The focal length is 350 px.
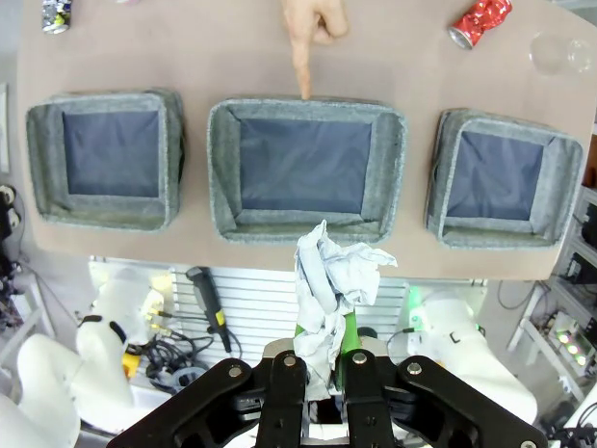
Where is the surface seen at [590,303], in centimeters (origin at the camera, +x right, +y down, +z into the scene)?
(176.1, 47.7, 153.5)

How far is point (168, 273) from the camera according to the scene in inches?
31.94

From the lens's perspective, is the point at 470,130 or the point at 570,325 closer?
the point at 470,130

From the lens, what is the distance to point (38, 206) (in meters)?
0.521

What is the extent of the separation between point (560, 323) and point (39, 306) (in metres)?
3.394

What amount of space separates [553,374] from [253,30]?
3018mm

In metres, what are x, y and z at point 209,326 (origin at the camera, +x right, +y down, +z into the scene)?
(-0.232, 0.264, 0.862)

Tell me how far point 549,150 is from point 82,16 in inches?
35.79

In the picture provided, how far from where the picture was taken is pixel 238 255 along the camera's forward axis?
645 mm

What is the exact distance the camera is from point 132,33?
0.483 meters

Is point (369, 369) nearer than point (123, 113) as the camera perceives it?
Yes

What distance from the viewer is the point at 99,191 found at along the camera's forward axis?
58.7 cm

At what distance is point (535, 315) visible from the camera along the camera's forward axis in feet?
5.963

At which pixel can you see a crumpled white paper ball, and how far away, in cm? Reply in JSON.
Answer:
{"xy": [331, 282], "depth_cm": 13.3}

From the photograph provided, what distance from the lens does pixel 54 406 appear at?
413 millimetres

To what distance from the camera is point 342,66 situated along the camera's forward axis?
51.5cm

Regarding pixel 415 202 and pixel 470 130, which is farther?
pixel 415 202

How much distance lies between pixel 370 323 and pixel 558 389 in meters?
2.668
